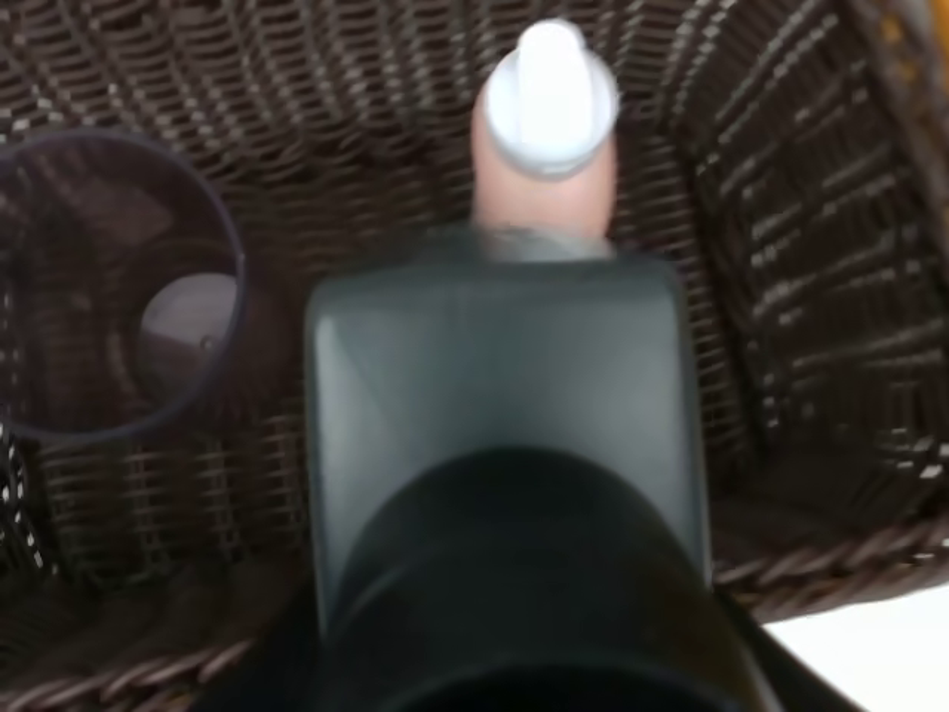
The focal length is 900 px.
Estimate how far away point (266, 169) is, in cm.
30.2
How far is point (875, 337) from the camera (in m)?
0.238
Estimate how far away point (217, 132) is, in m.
0.287
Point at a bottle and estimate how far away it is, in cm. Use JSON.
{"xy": [549, 103], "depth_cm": 19.0}
